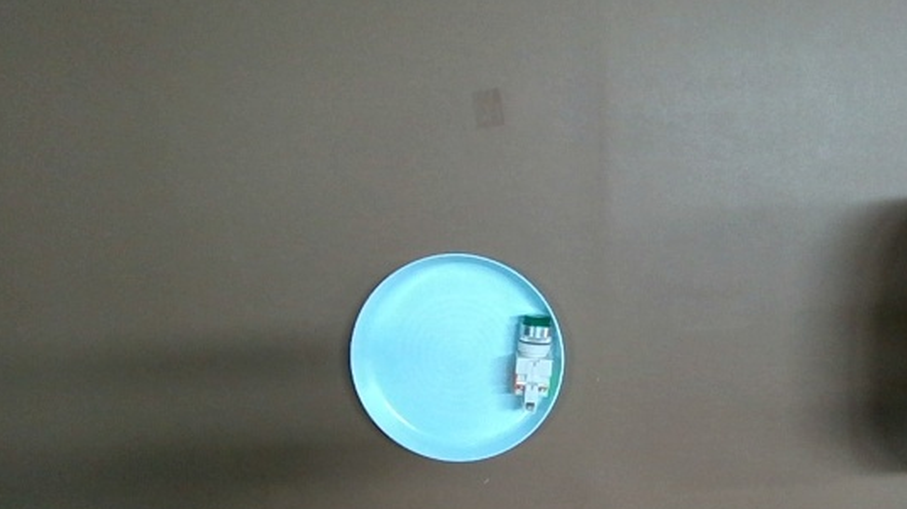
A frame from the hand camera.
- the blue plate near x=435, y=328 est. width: 18 cm
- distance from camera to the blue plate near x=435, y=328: 58 cm
